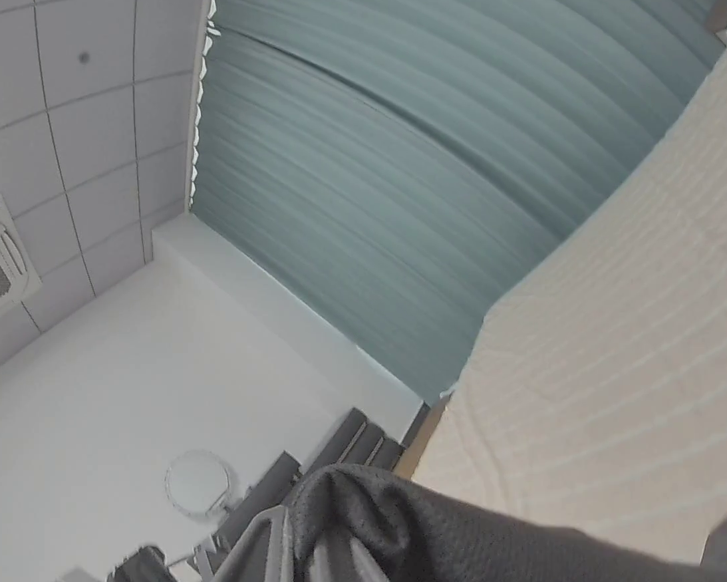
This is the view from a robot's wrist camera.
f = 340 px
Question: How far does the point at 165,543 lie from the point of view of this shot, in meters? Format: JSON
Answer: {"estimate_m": 1.730}

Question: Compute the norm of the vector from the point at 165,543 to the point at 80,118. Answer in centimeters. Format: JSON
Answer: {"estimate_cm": 290.7}

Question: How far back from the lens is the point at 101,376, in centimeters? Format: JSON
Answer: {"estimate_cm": 220.4}

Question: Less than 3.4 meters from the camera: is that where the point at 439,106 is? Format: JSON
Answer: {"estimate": true}

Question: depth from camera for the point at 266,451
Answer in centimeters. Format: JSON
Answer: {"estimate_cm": 241.3}

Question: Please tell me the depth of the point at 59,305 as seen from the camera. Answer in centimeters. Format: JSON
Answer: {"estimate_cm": 219.2}

